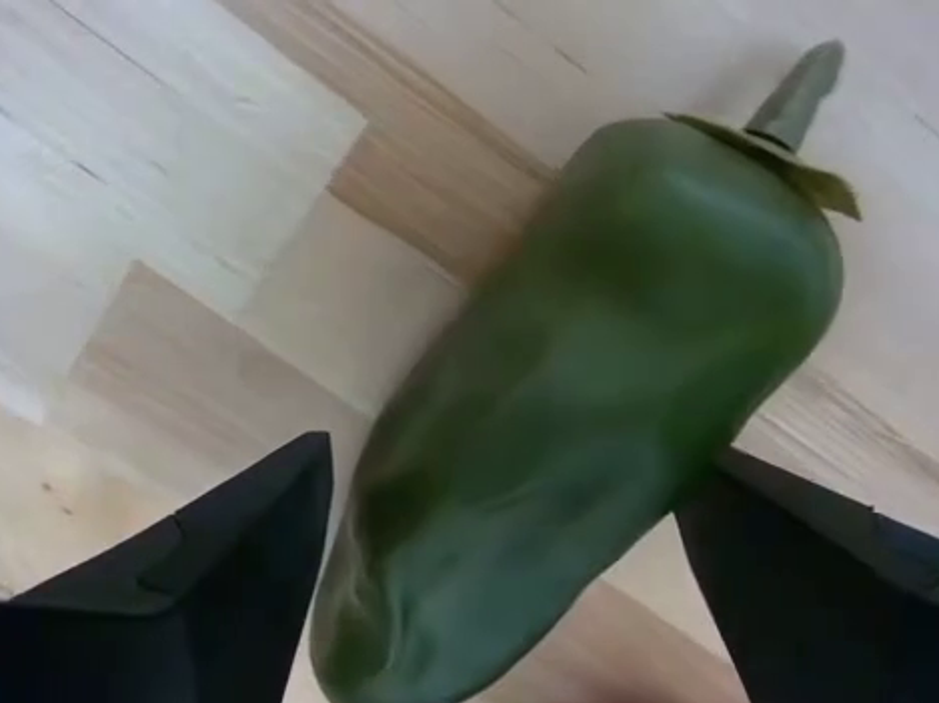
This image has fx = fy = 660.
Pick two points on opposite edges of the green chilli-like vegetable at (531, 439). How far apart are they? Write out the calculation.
Real size ≈ 12.3 cm
Endpoints: (320, 686), (829, 93)
Size in pixels = √((829 − 320)² + (686 − 93)²) = 781 px
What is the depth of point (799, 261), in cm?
7.4
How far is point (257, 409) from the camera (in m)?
0.12
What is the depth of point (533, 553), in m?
0.09
